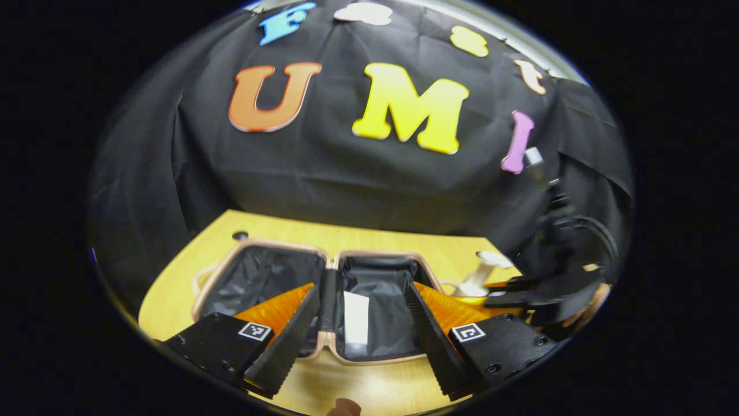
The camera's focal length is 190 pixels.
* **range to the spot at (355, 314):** 30.1cm
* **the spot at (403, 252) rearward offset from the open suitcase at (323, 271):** 9.3cm
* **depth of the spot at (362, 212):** 58.8cm
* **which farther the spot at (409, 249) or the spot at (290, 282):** the spot at (409, 249)
